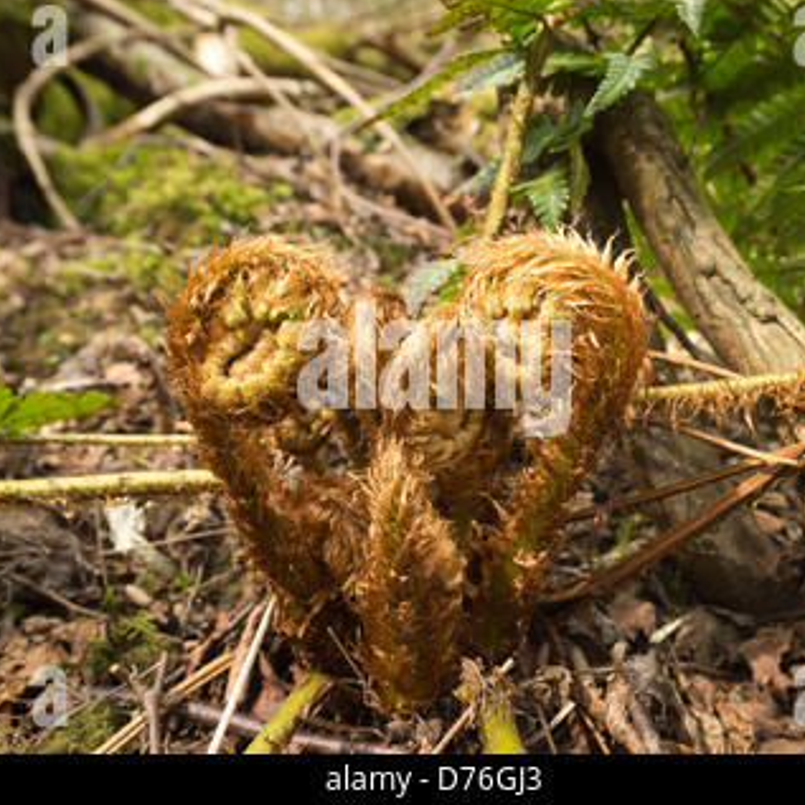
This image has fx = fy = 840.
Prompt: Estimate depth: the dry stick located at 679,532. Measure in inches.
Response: 11.3 in

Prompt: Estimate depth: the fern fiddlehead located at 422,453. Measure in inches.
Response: 9.4 in

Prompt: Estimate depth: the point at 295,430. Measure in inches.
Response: 9.8 in

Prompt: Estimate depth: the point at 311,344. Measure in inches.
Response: 9.2 in

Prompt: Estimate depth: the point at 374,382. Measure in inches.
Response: 9.7 in

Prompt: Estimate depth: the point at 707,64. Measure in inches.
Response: 13.6 in

